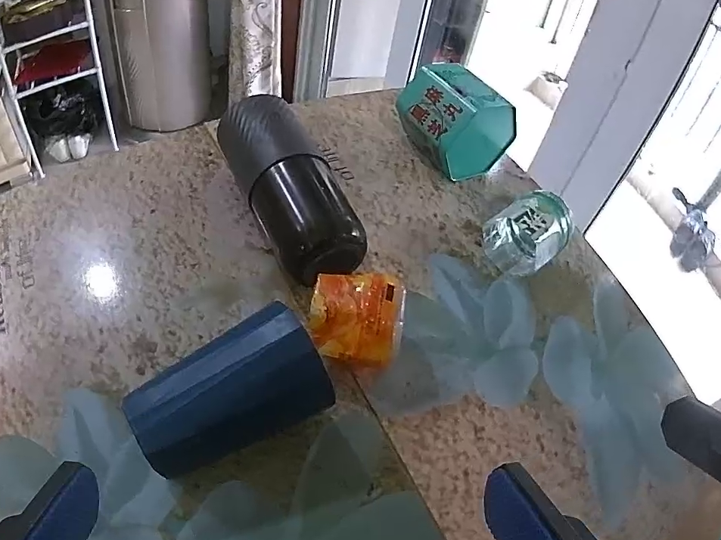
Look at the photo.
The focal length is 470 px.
### If a pan meant to centre the white shelf rack at pixel [3, 48] went the right way but far too far, which edge of the view would the white shelf rack at pixel [3, 48] drift toward, right or left?
right

### From which side should air be blown at the white shelf rack at pixel [3, 48] to move it toward the photo's middle, right or left?
left

